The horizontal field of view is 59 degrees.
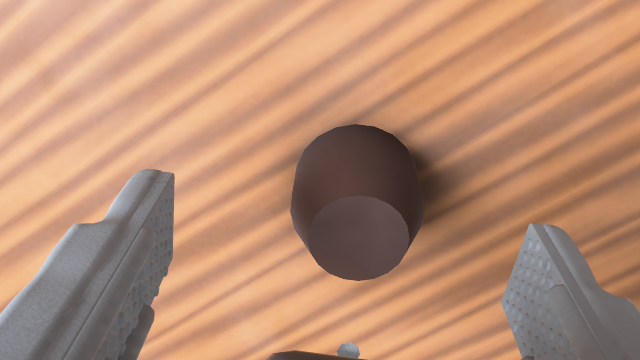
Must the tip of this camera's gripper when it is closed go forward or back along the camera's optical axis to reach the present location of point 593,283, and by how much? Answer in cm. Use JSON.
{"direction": "back", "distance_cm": 2.8}

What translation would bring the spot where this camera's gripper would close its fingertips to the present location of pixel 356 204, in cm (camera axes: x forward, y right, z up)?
(1.5, 0.4, 0.9)

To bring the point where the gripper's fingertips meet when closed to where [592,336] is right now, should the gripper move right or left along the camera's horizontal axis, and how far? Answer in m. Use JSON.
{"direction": "right", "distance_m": 0.047}

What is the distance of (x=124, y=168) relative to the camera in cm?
21.5

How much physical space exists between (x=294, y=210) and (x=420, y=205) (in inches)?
1.65

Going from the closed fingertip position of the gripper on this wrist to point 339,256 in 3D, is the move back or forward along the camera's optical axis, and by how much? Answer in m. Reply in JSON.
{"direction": "forward", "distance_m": 0.024}

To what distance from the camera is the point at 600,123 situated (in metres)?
0.200

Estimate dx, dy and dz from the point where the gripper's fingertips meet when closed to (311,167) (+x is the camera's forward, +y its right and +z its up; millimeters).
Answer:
(29, -10, 21)

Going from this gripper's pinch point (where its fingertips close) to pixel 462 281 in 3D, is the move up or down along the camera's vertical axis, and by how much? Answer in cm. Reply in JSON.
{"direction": "down", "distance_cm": 2.5}

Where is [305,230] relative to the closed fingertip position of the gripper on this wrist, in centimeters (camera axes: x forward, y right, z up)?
(2.3, -1.2, 0.1)

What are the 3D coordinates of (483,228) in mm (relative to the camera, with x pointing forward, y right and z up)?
(221, 64, -19)

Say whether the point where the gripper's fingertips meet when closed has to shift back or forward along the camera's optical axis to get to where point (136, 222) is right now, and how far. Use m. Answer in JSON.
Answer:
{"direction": "back", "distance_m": 0.031}

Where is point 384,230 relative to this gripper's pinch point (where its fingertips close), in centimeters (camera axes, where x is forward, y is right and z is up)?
(1.9, 1.3, 0.1)

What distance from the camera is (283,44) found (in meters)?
0.191

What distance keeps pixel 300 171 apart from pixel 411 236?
44 mm

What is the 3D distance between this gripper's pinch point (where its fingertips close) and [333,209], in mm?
18

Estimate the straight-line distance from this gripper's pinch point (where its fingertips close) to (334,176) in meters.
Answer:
0.028

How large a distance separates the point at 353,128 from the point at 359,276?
5.2 cm

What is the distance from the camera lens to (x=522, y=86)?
194 mm

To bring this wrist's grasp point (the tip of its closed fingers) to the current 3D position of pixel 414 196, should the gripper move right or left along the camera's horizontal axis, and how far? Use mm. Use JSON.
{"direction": "right", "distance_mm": 24}
